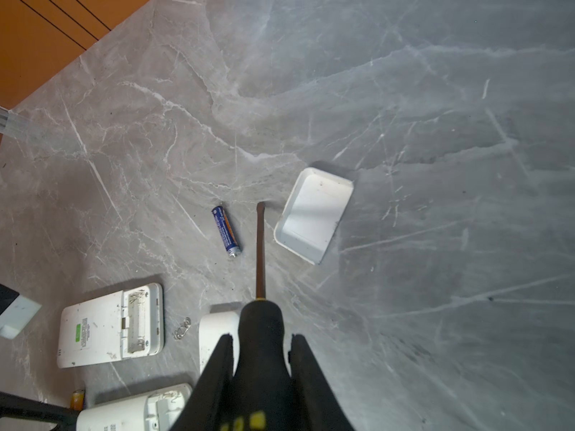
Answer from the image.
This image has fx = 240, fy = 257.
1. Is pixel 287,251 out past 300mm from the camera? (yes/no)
no
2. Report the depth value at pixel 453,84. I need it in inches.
6.3
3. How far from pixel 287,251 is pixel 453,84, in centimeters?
14.4
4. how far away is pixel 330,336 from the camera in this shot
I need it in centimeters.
15.5
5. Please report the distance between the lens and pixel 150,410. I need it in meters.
0.176
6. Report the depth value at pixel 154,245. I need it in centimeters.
22.9
